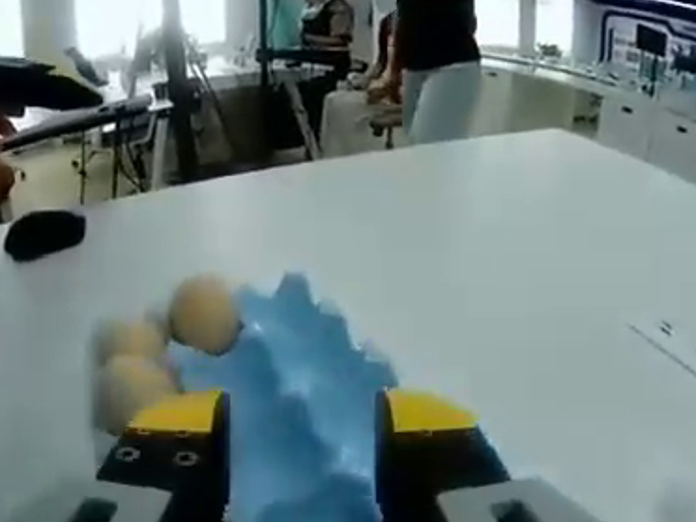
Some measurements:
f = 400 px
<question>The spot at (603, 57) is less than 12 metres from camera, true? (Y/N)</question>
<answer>Y</answer>
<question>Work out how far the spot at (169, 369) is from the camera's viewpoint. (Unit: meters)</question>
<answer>0.181</answer>
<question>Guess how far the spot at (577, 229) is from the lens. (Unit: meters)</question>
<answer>0.405</answer>
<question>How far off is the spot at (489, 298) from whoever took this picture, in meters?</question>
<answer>0.303</answer>
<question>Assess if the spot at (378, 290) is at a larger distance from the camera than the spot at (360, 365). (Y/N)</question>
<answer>Y</answer>
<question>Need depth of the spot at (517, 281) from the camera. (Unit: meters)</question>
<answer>0.322</answer>
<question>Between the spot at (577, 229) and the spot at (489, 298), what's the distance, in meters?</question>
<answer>0.195</answer>
